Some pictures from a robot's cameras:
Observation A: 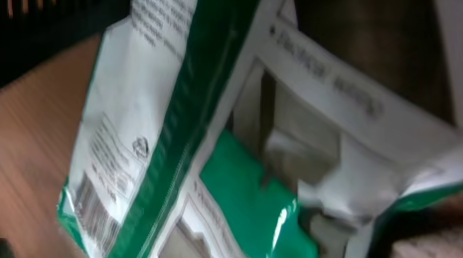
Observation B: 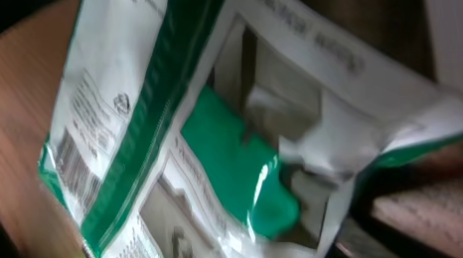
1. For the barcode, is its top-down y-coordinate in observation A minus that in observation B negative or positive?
positive
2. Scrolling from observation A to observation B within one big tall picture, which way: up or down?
down
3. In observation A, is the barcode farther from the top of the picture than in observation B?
yes
